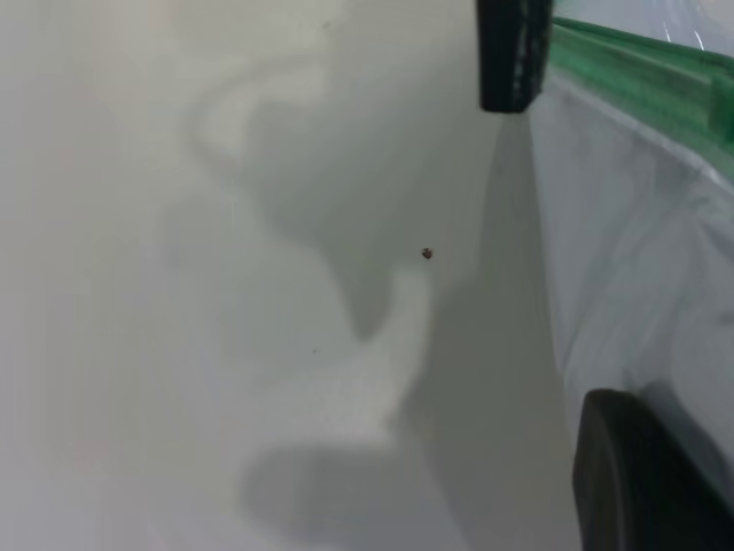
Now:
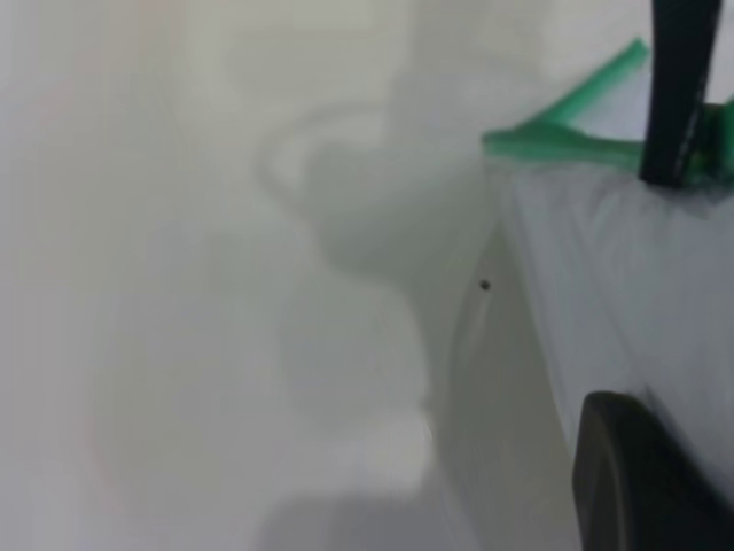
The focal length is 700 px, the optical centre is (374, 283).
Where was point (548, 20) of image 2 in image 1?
out of view
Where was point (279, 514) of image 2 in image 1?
[215, 514]
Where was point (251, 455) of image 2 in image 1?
[181, 453]
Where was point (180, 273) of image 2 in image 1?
[87, 262]
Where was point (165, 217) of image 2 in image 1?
[66, 200]
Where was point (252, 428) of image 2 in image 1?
[180, 425]
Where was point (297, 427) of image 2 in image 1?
[229, 419]
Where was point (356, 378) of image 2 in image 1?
[289, 361]
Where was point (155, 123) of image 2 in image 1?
[46, 95]
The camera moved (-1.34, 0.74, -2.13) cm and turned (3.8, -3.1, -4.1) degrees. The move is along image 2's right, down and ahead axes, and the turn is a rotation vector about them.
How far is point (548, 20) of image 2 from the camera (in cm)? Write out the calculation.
Match in image 1: out of view, so can't triangulate
Estimated depth ≈ 35.7 cm
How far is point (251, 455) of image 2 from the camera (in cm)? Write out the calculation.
Match in image 1: (181, 453)
Lens distortion: small
With the camera's turn undone = (181, 453) rotated by (-3.8, 3.1, 4.1) degrees = (205, 487)
Disparity in x = 205 − 251 = -46 px
Pixels from centre = 205 − 374 = -169 px
Depth = (focal length × move right − pixels from centre × move ahead) / disparity = (700 × (-1.34) − (-169) × (-2.13)) / (-46) = (-938 − 359.97) / (-46) = -1297.97 / (-46) = 28.2 cm
